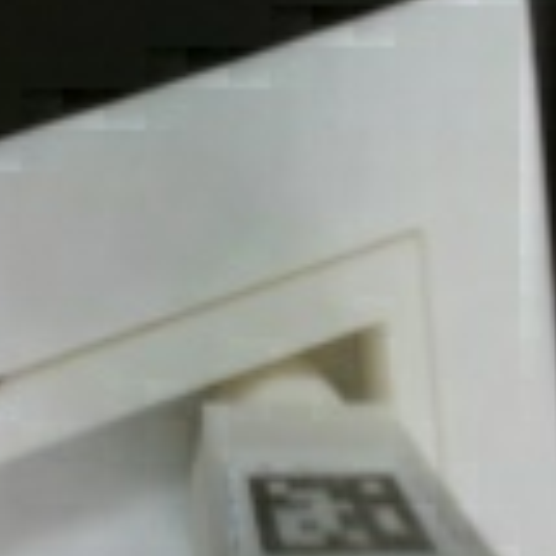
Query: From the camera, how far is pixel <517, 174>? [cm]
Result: approx. 13.4 cm
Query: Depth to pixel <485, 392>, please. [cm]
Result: approx. 13.5 cm
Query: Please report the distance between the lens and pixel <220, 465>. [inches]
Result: approx. 4.4 in
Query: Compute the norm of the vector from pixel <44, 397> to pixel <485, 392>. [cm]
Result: approx. 7.1 cm
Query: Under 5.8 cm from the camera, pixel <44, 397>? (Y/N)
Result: N
